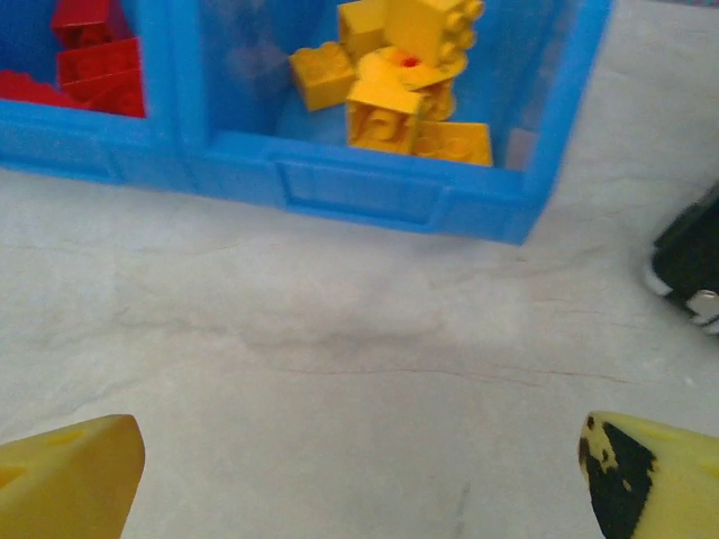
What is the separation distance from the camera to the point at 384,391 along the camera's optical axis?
0.622 feet

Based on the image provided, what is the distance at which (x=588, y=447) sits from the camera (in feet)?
0.299

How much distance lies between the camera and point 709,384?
0.628 ft

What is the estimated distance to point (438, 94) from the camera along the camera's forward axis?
0.827 ft

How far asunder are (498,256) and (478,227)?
0.037 m

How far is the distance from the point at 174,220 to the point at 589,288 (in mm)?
214

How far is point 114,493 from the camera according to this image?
8.4 cm

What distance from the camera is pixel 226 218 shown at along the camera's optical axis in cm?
23.5

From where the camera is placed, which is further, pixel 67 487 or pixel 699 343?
pixel 699 343

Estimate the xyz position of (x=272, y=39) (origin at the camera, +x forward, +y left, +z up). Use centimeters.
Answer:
(23.5, 4.4, 12.4)

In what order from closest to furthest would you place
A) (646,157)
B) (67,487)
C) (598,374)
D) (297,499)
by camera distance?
1. (67,487)
2. (297,499)
3. (598,374)
4. (646,157)

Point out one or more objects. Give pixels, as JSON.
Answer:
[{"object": "yellow-orange legos", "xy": [393, 84]}]

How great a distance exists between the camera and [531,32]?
20.0 cm

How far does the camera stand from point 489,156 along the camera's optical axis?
0.221m

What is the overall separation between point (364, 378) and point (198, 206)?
13.0 centimetres

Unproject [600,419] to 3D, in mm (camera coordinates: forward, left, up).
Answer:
(87, -49, -29)

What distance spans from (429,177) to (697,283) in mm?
118

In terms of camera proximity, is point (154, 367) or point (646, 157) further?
point (646, 157)
